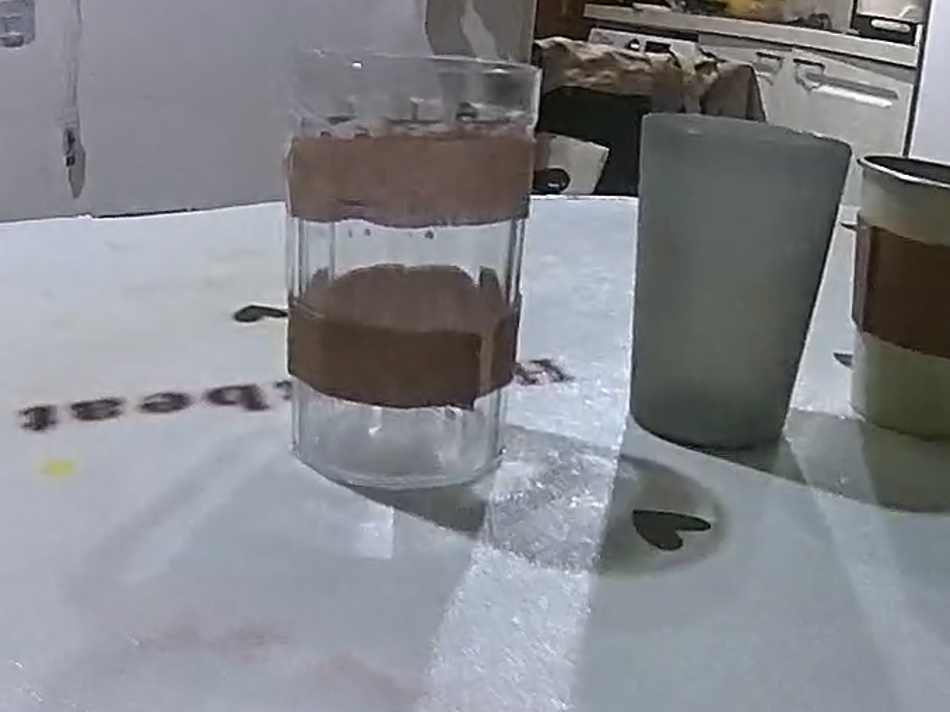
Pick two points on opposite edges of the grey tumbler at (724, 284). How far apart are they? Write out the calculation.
True size ≈ 6.4 cm
Edge pixels: (636, 267), (815, 303)
Size in the image = √((815 − 636)² + (303 − 267)²) = 183 px
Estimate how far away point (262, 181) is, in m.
1.219
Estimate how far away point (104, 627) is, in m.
0.235
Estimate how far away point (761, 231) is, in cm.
33.8
